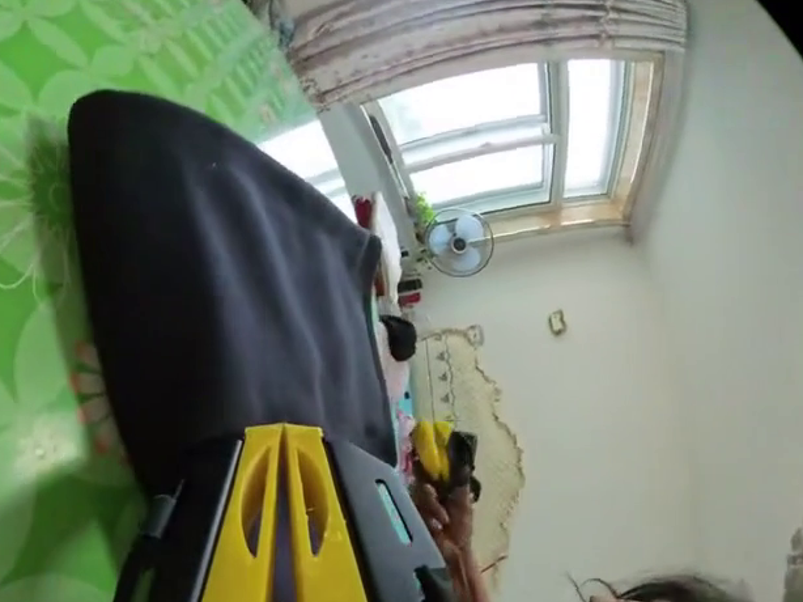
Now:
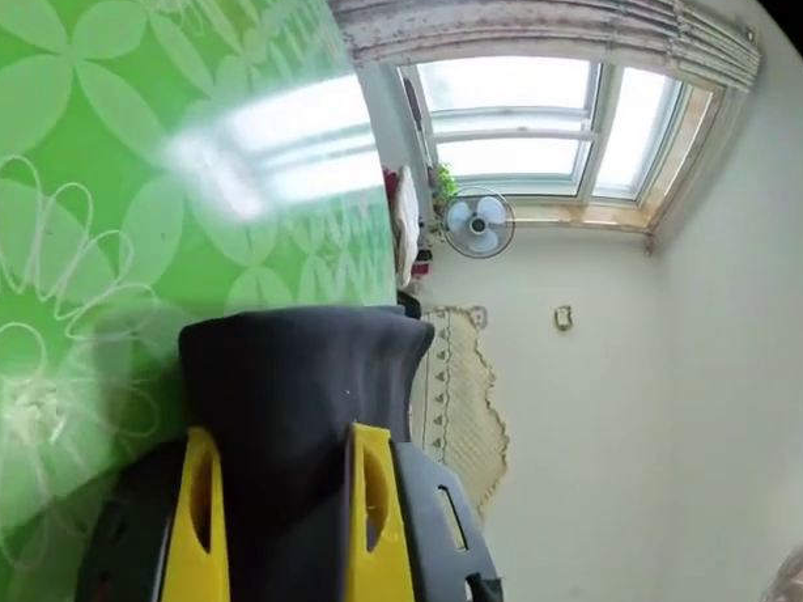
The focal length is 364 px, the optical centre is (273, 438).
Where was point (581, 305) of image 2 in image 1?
[572, 307]
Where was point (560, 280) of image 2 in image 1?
[548, 286]
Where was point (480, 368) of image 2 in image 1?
[484, 384]
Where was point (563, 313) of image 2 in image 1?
[556, 318]
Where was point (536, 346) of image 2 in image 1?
[535, 354]
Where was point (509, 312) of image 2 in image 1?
[503, 325]
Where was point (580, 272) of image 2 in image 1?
[566, 274]
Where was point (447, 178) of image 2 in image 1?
[425, 206]
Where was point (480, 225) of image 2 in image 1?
[461, 244]
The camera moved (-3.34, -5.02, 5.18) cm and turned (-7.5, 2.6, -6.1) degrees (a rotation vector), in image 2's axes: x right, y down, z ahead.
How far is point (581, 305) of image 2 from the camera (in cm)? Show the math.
Match in image 1: (572, 307)
Lens distortion: too large to triangulate
Estimated depth ~ 292.7 cm
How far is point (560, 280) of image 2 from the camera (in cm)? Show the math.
Match in image 1: (548, 286)
Lens distortion: too large to triangulate
Estimated depth ~ 303.7 cm
